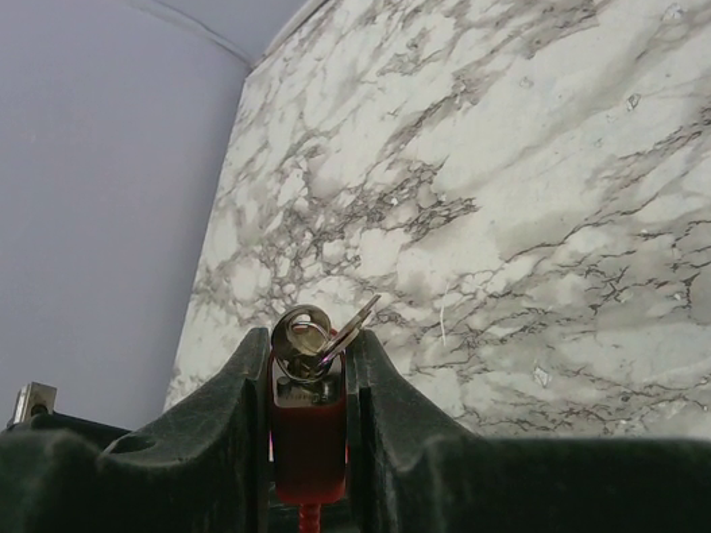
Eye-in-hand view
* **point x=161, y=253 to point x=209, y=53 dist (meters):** 0.335
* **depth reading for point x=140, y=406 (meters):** 0.755
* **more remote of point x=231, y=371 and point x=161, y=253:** point x=161, y=253
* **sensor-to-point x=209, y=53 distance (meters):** 0.850
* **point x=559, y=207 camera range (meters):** 0.287
